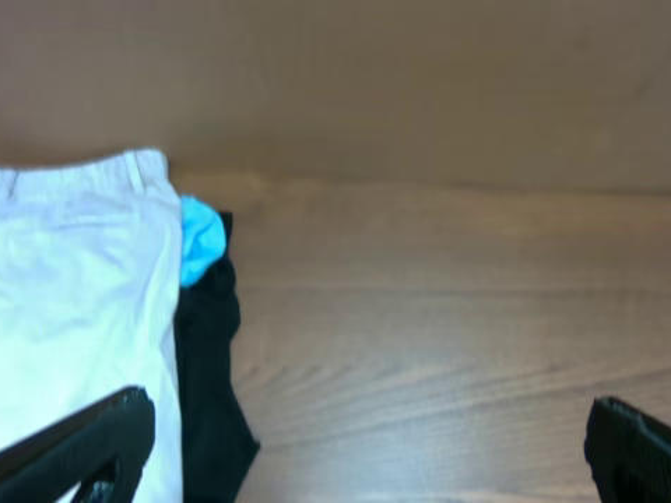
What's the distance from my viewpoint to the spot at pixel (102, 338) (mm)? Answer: 414
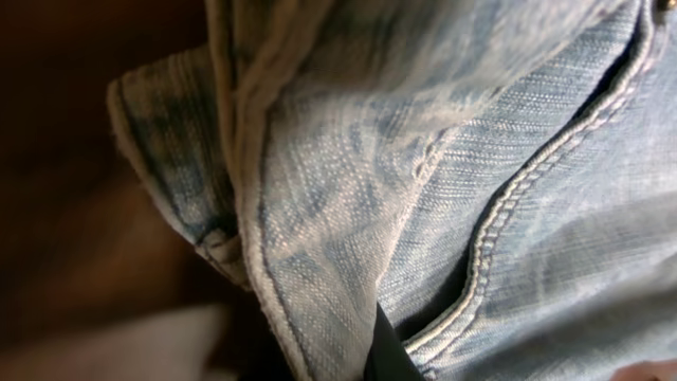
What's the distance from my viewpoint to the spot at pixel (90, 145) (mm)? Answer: 68
